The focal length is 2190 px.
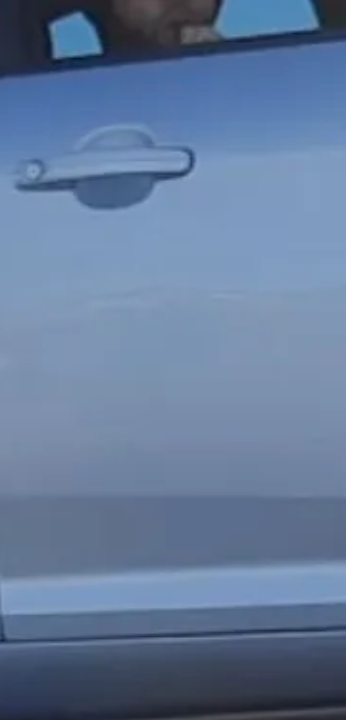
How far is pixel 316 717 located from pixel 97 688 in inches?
10.9

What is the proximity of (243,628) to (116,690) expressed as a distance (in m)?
0.19

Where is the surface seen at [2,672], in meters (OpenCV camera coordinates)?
(-0.19, 0.36, 2.49)

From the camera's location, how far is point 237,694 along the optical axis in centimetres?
229

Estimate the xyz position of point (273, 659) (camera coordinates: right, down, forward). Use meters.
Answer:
(0.11, 0.33, 2.38)

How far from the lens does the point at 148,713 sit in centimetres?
227

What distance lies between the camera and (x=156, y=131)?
2.54 meters

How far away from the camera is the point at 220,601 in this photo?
246 centimetres

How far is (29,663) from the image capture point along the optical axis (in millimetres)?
2485

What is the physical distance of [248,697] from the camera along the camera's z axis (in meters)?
2.27

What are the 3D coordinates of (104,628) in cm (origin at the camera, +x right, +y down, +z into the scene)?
(-8, 31, 249)

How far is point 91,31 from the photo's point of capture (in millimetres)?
2977

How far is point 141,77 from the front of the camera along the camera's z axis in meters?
2.59

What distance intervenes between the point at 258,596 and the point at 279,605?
3 cm

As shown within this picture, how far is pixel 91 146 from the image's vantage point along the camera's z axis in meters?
2.55
